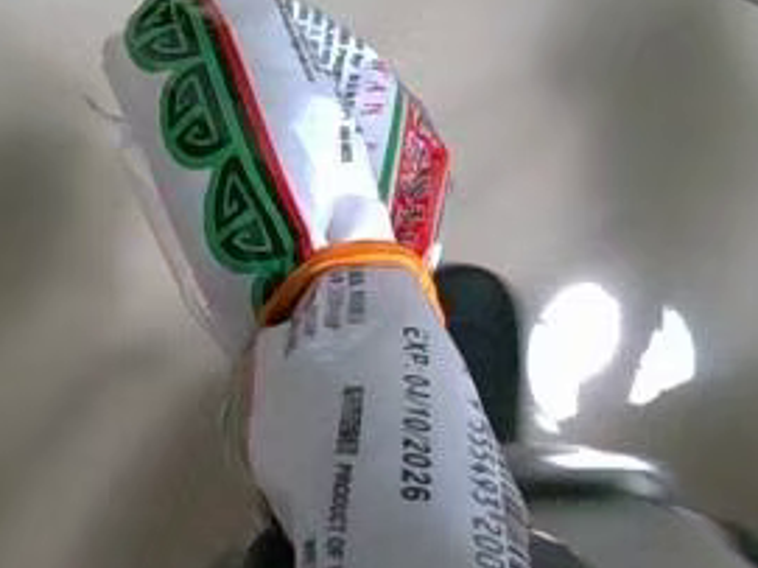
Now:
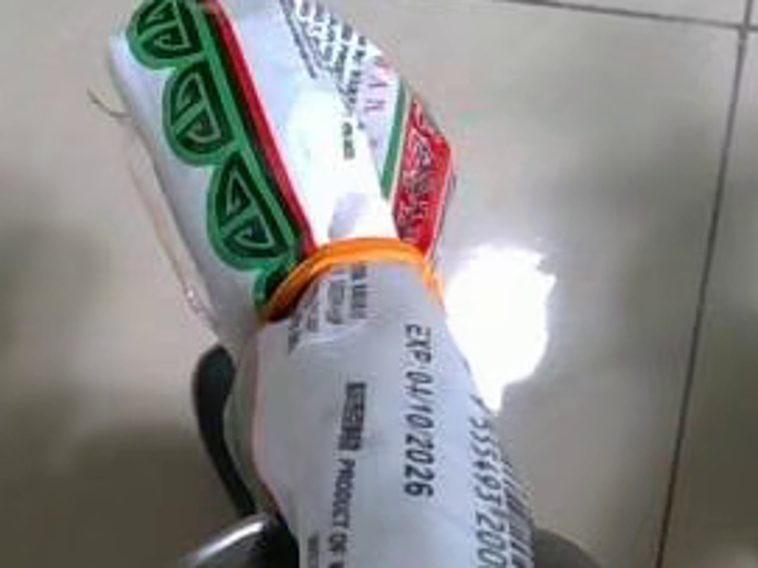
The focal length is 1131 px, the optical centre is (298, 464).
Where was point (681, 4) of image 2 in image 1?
out of view
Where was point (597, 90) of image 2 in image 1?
out of view
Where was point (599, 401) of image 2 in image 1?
[730, 436]
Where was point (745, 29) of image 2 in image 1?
out of view
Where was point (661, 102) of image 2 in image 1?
out of view
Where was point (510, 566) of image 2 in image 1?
on the gripper
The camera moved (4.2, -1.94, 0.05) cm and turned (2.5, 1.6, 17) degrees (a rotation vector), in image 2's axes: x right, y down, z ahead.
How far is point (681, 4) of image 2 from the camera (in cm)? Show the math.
In image 1: out of view, so can't triangulate
Depth ≈ 59.4 cm
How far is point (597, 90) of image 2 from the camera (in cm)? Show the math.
In image 1: out of view, so can't triangulate
Depth ≈ 60.3 cm
